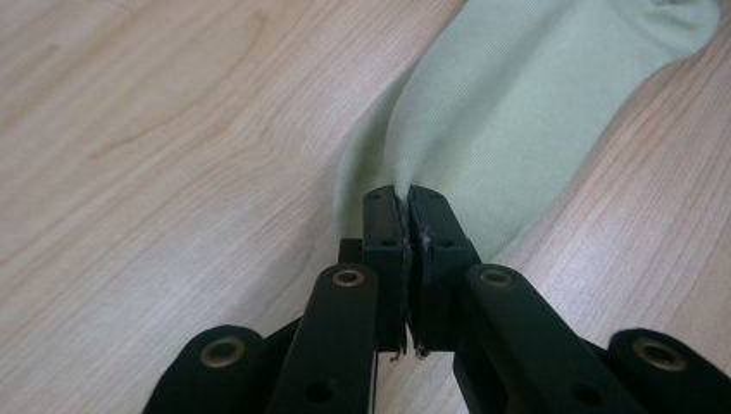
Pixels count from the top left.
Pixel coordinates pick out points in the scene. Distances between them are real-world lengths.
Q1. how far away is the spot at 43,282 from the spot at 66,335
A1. 0.023m

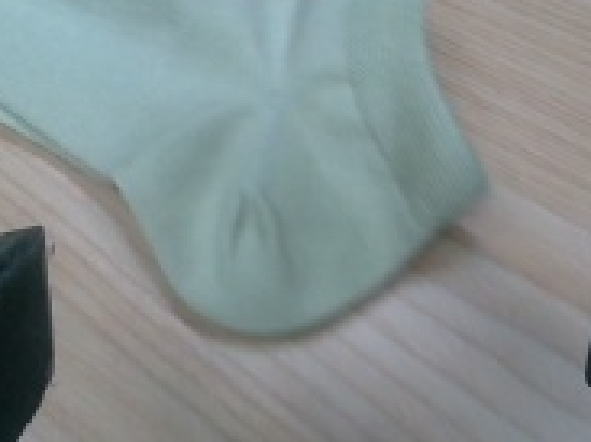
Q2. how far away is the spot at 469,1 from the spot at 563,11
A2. 0.026m

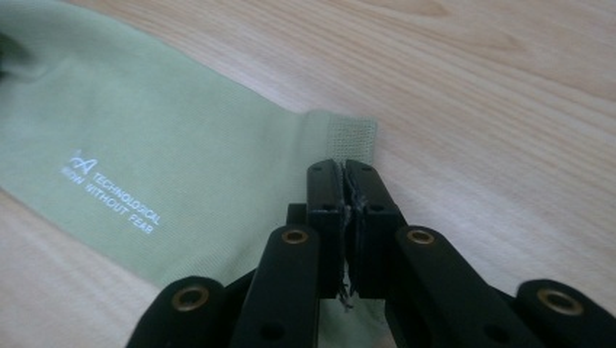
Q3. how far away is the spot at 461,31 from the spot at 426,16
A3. 0.017m

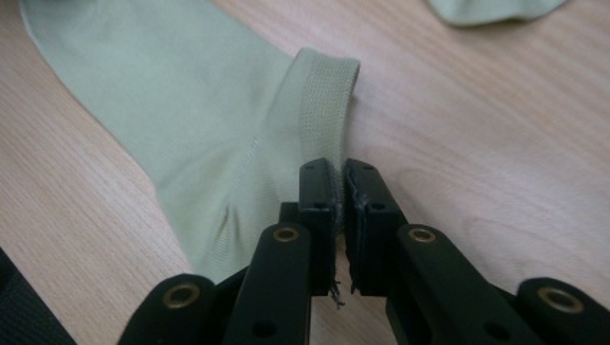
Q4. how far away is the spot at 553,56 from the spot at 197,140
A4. 0.143m

